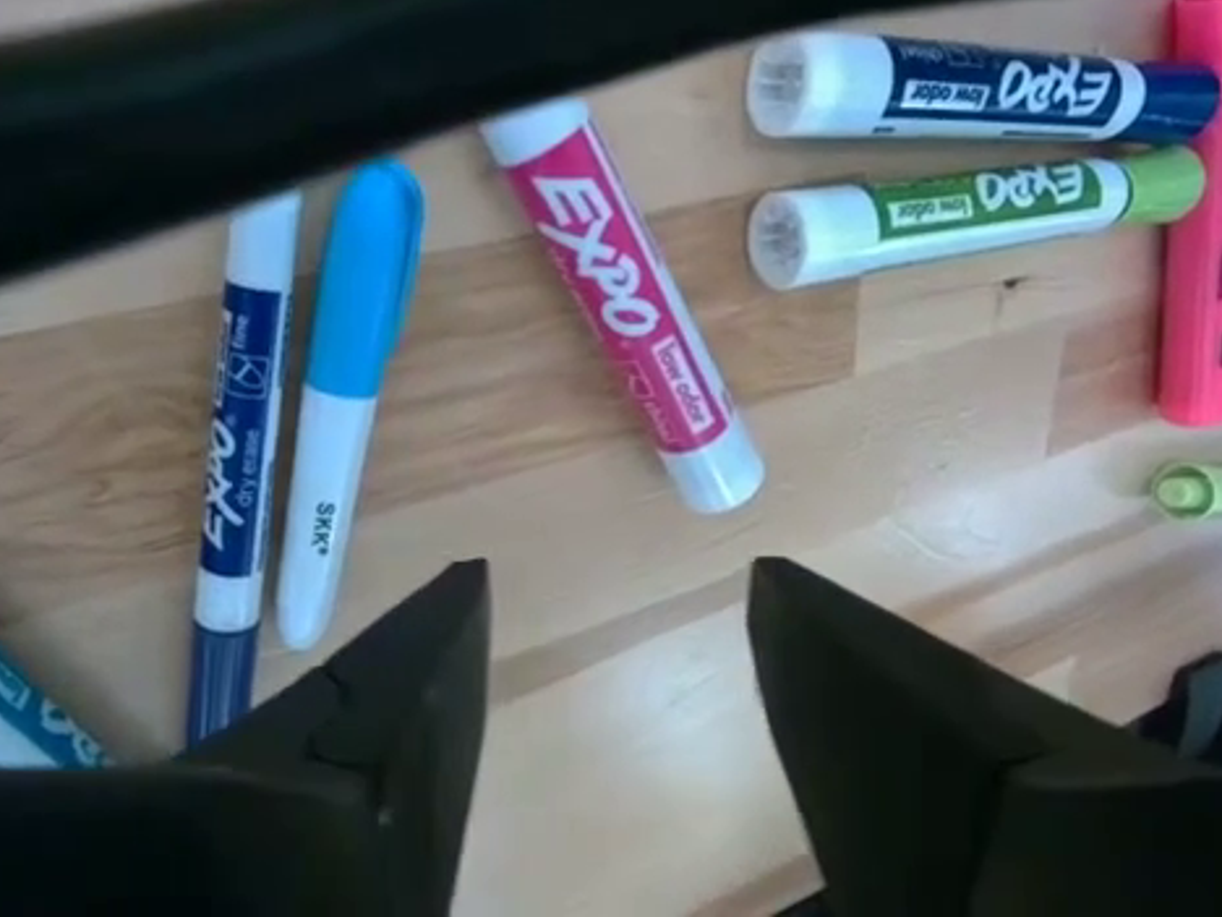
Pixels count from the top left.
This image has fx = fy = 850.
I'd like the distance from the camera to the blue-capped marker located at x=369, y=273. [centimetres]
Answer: About 13 cm
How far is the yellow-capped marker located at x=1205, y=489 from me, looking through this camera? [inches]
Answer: About 10 in
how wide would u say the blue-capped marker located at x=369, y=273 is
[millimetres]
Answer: About 12 mm
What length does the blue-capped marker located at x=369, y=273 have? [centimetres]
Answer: About 9 cm
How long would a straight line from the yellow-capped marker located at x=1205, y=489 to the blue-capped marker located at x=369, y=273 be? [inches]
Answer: About 10 in
